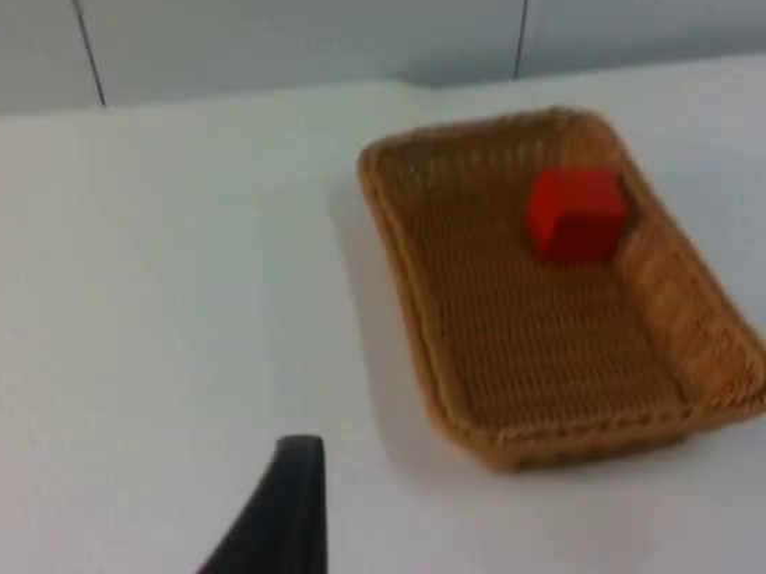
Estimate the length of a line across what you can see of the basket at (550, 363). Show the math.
Physical size ≈ 19.4 cm
Edges: (406, 325), (688, 243)
Size in the image = √((688 − 406)² + (325 − 243)²) = 294 px
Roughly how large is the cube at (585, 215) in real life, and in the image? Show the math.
Physical size ≈ 7.2 cm
Edges: (527, 215), (626, 215)
Size in the image = 626 − 527 = 99 px
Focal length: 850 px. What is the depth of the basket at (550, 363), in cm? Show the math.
Depth = focal length × physical size ÷ size in the image = 850 × 19.4 ÷ 294 = 56.1 cm
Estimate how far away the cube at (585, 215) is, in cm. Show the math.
Depth = focal length × physical size ÷ size in the image = 850 × 7.2 ÷ 99 = 61.8 cm
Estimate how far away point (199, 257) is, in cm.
65.3
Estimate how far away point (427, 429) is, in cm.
52.8
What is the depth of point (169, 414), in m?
0.542
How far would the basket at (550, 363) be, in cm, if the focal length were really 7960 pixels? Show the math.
Depth = focal length × physical size ÷ size in the image = 7960 × 19.4 ÷ 294 = 525.3 cm
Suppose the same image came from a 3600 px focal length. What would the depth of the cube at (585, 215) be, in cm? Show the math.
Depth = focal length × physical size ÷ size in the image = 3600 × 7.2 ÷ 99 = 261.8 cm
